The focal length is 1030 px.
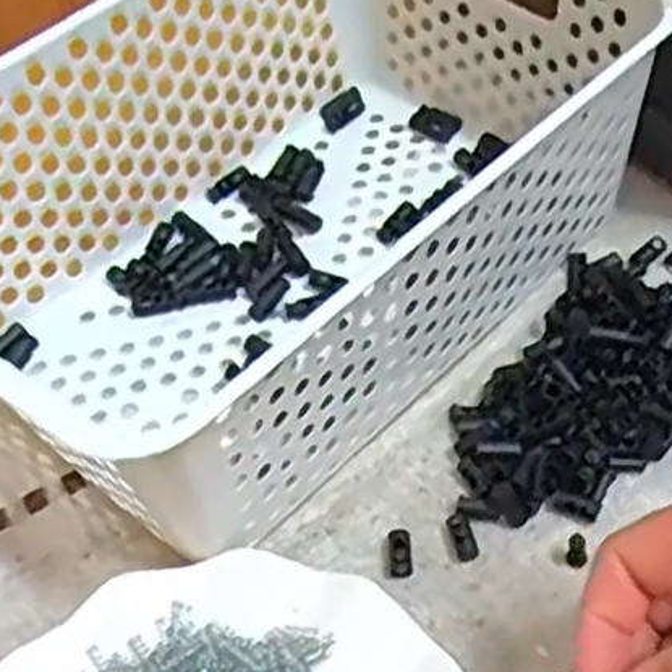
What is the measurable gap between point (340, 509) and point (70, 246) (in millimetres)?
188

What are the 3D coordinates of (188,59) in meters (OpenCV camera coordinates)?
(-0.068, -0.129, 0.508)

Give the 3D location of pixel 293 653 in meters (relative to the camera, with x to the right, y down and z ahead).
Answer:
(-0.015, 0.116, 0.367)

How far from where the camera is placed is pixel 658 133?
0.530m

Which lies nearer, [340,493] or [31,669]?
[31,669]

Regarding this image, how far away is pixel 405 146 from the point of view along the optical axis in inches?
21.89

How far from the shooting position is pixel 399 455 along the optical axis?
0.426 metres

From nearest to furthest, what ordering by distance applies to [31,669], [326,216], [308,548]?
[31,669] → [308,548] → [326,216]

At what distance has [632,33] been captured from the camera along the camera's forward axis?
45.1cm

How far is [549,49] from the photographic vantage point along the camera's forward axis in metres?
0.496

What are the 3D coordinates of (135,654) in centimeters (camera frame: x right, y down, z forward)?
(-7.3, 11.6, 36.9)

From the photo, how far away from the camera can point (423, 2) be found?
53.9 centimetres

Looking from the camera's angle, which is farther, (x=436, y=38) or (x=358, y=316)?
(x=436, y=38)

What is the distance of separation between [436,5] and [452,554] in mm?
284

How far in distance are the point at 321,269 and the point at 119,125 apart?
11.2 centimetres

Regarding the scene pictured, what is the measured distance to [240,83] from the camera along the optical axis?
53.3 cm

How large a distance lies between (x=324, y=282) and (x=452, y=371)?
0.272 ft

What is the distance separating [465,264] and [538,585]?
5.04 inches

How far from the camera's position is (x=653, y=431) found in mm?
420

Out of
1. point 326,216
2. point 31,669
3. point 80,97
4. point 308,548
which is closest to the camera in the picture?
point 31,669

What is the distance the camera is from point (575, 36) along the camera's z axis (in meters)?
0.476

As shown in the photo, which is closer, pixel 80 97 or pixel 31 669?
pixel 31 669

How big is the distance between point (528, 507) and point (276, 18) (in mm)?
279
